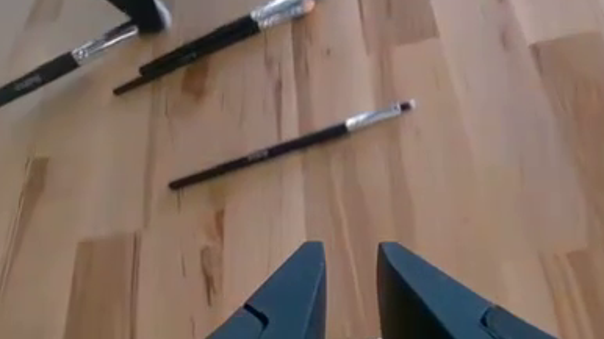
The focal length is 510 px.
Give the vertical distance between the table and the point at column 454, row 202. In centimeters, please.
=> 0.0
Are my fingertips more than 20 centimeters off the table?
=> no
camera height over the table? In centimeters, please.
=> 23.2
